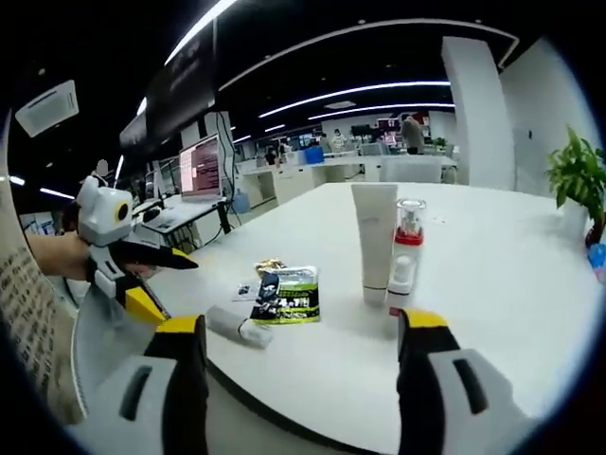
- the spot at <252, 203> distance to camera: 3.82 m
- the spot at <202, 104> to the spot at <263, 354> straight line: 0.62 m
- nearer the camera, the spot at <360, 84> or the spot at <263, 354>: The spot at <263, 354>
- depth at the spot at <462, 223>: 0.46 m
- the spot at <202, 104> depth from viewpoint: 0.45 m
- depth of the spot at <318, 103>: 4.69 m
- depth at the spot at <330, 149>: 4.45 m
